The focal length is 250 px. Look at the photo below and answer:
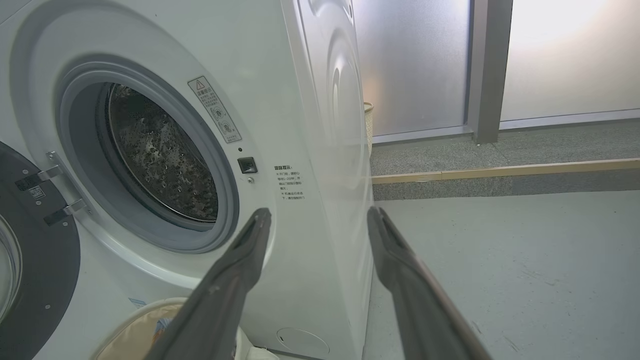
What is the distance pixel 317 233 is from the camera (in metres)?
0.322

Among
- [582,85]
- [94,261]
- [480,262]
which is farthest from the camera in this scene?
[582,85]

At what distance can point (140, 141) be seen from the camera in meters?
0.516

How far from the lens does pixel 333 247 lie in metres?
0.332

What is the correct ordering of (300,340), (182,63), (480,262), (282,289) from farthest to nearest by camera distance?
(480,262)
(300,340)
(282,289)
(182,63)

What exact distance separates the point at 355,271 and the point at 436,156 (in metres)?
0.747

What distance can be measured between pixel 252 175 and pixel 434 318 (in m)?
0.293

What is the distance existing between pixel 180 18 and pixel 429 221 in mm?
869

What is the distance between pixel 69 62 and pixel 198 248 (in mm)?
334

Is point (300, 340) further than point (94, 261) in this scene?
No

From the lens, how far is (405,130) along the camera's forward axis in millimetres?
1191

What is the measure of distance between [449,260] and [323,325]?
0.459 meters

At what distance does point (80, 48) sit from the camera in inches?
11.75

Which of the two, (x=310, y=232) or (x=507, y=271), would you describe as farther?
(x=507, y=271)

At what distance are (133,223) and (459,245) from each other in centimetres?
83.6

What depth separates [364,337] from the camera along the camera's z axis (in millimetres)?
522

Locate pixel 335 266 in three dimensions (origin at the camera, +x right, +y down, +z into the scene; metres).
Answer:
(0.025, 0.123, 0.343)

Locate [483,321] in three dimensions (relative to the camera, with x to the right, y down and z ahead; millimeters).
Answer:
(366, 317, 527)

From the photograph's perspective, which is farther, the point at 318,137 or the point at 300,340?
the point at 300,340

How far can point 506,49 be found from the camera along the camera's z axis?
862mm

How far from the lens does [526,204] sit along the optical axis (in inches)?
32.39

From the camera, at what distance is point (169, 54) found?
27.1cm

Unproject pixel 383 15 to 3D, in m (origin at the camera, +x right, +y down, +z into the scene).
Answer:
(0.268, -0.665, 0.983)
